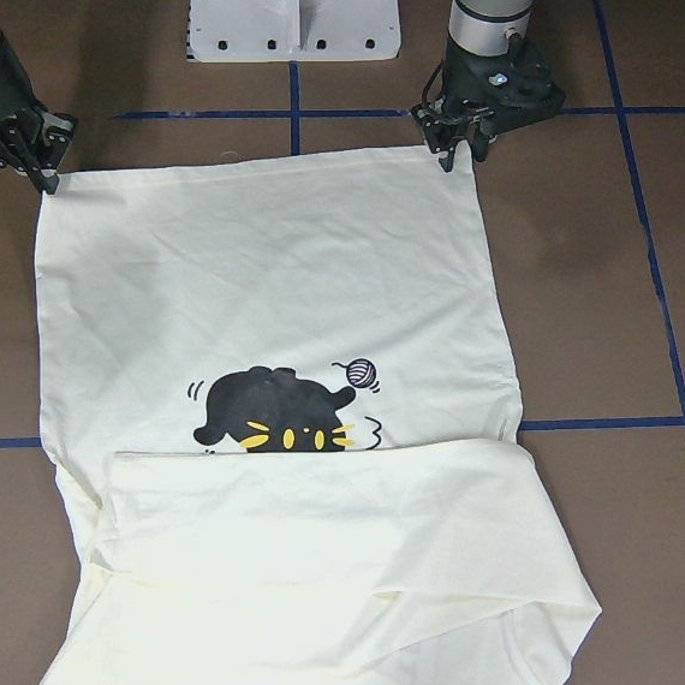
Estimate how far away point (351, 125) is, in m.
1.001
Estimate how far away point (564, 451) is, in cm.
84.1
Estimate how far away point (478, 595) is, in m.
0.768
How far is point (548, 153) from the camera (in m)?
0.999
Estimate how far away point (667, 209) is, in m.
0.967
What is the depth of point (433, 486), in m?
0.806
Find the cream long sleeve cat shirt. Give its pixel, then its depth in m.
(308, 507), 0.799 m
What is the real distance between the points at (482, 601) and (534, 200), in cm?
45.7
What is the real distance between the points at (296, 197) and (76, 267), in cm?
25.3
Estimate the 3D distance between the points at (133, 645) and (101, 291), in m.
0.363
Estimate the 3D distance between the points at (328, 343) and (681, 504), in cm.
38.8
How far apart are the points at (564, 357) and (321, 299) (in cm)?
26.5
